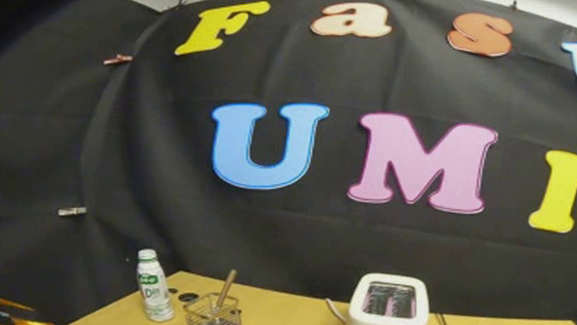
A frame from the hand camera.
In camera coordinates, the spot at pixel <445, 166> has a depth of 68.2cm.
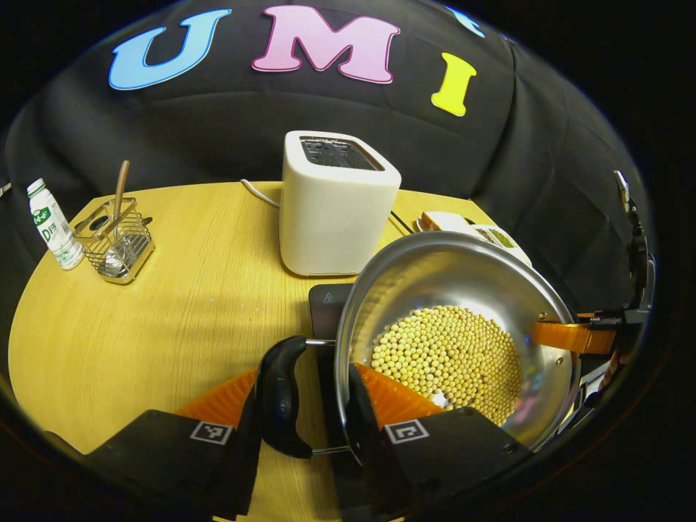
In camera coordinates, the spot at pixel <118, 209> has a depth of 21.0cm.
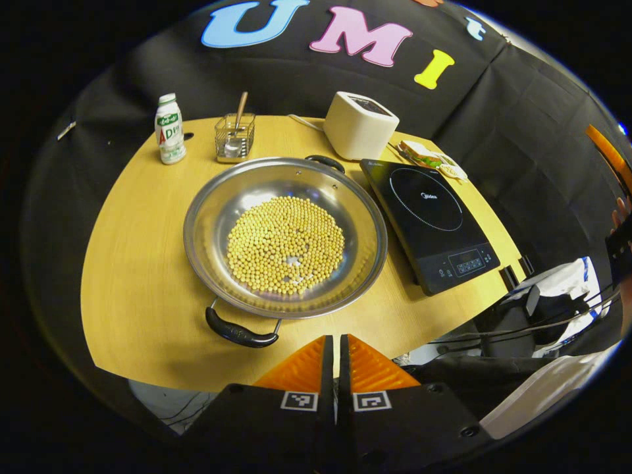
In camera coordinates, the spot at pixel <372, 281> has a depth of 23.6cm.
